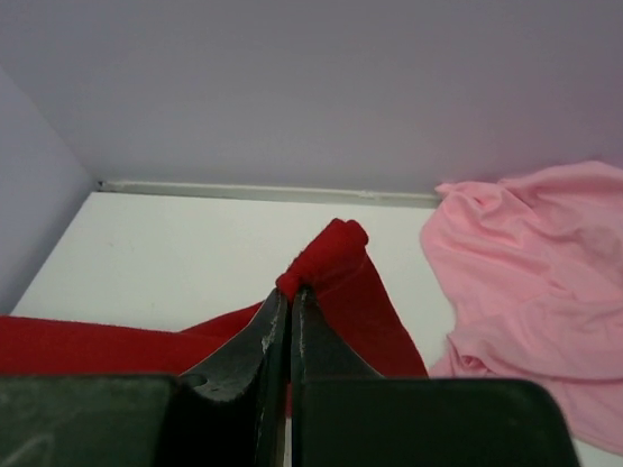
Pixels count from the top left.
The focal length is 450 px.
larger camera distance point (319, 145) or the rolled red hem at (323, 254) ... point (319, 145)
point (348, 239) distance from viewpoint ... 142 mm
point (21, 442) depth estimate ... 31 mm
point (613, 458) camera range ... 492 mm
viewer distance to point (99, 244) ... 862 mm
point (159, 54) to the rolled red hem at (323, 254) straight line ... 653 mm
